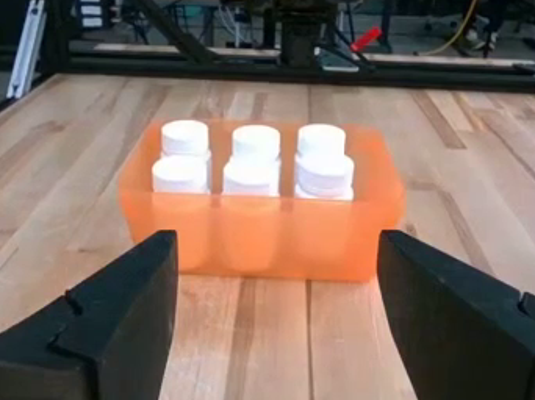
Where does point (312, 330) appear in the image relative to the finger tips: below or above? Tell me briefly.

In the image, point (312, 330) is below the finger tips.

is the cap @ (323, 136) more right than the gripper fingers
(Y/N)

Y

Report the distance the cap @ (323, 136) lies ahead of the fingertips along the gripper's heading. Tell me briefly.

Looks like 24.5 cm.

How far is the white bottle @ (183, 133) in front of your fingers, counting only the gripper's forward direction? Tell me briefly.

Around 23.8 cm forward.

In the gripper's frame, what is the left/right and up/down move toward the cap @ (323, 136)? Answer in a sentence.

To center the cap @ (323, 136) on the tool axis, the gripper moves 4.6 cm to the right and 4.6 cm down.

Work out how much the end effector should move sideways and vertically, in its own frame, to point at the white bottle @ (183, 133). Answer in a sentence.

Go 5.0 cm to the left and 4.1 cm down.

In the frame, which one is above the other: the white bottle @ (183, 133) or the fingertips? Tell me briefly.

In the frame, the white bottle @ (183, 133) is above the fingertips.

